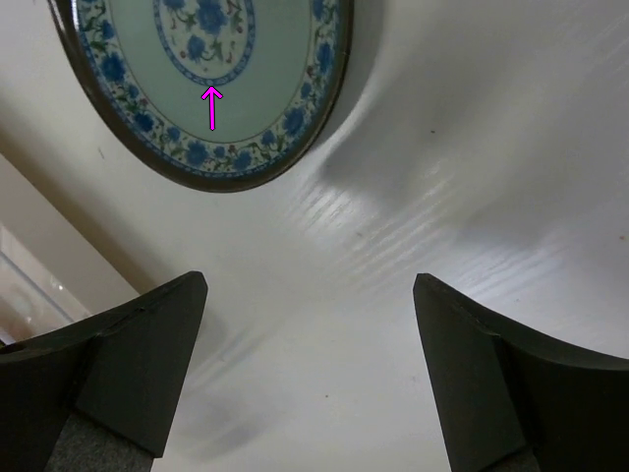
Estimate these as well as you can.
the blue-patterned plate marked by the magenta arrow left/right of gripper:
left
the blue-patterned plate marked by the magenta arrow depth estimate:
176 millimetres
